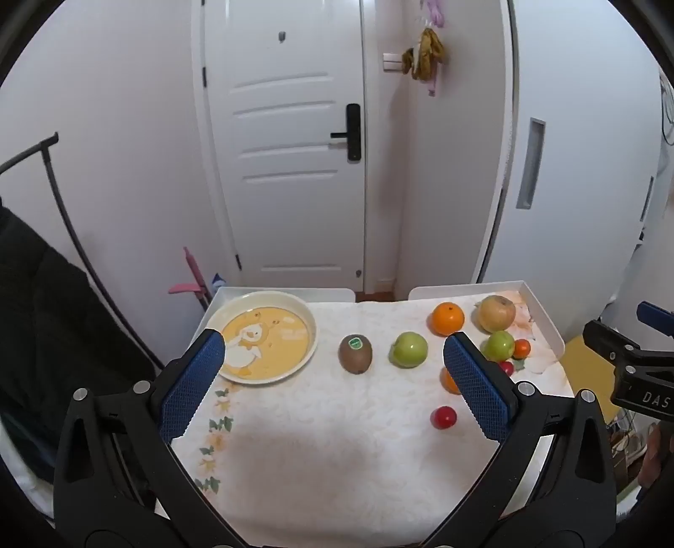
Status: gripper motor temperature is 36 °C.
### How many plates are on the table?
One plate

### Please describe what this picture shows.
The picture shows a black two-jawed gripper in front of a table with a white cloth, on which a dish and several pieces of fruit are placed, with a white door in the background.

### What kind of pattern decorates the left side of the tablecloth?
Flowers and green leaves

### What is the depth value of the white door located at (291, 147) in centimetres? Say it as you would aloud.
one hundred twelve centimetres

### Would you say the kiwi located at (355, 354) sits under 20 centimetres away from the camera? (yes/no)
no

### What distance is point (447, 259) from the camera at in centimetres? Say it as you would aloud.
seventy-one centimetres

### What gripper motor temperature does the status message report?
36 °C

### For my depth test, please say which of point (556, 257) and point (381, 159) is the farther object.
point (381, 159)

